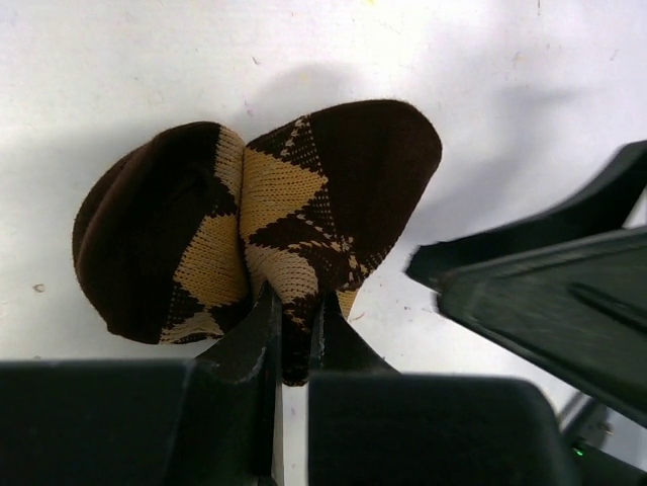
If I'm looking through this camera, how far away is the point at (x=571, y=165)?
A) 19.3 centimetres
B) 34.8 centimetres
B

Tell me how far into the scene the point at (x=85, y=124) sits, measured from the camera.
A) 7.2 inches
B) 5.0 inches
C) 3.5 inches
B

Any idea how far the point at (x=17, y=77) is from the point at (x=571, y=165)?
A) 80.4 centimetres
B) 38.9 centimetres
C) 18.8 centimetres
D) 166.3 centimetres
B

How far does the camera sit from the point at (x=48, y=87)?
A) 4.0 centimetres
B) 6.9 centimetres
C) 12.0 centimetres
C

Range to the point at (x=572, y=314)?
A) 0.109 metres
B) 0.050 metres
A

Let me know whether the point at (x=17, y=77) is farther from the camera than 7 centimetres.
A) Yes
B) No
A

